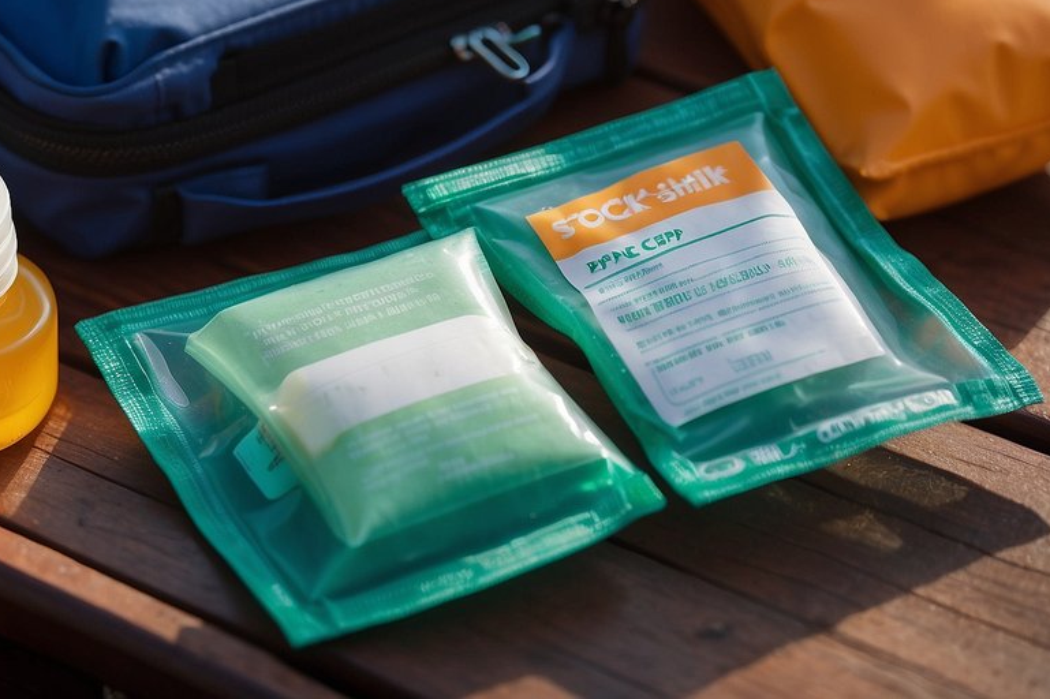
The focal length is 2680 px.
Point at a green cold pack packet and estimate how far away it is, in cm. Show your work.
Position in the image: (729, 288)
Edges: (411, 184), (1027, 403)
Size in pixels = √((1027 − 411)² + (403 − 184)²) = 654 px
Actual size ≈ 16.4 cm
Depth = focal length × actual size ÷ size in pixels = 2680 × 16.4 ÷ 654 = 67.2 cm
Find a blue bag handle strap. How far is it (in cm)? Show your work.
Position in the image: (365, 187)
Edges: (182, 240), (560, 89)
Size in pixels = √((560 − 182)² + (240 − 89)²) = 407 px
Actual size ≈ 11.0 cm
Depth = focal length × actual size ÷ size in pixels = 2680 × 11.0 ÷ 407 = 72.4 cm
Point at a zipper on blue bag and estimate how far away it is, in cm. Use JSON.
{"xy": [260, 85], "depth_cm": 70.6}
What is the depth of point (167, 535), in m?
0.65
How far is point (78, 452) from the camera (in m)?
0.67
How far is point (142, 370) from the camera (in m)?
0.67
